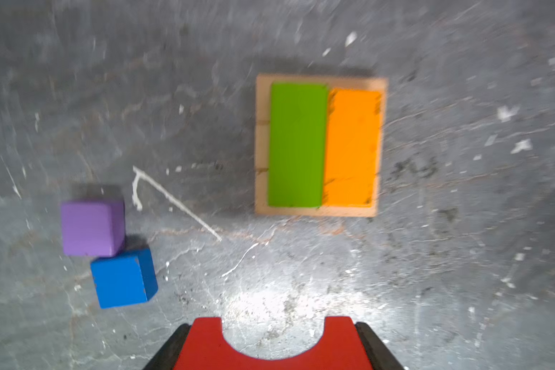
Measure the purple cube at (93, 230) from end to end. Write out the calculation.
True size ≈ 3.2 cm
Endpoints: (93, 200), (93, 255)
Apparent size = 255 - 200 = 55 px
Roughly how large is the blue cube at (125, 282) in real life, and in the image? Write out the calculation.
True size ≈ 3.0 cm
Endpoints: (119, 254), (130, 304)
Apparent size = sqrt((130 - 119)^2 + (304 - 254)^2) = 51 px
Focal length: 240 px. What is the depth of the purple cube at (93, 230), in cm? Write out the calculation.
Distance = focal length * true size / apparent size = 240 * 3.2 / 55 = 14.0 cm
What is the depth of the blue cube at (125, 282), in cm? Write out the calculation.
Distance = focal length * true size / apparent size = 240 * 3.0 / 51 = 14.1 cm
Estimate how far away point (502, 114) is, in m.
0.16
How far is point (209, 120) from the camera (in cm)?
15.1
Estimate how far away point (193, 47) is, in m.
0.15
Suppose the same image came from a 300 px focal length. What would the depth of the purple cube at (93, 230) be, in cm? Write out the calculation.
Distance = focal length * true size / apparent size = 300 * 3.2 / 55 = 17.5 cm
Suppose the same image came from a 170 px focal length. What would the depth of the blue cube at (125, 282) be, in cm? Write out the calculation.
Distance = focal length * true size / apparent size = 170 * 3.0 / 51 = 10.0 cm
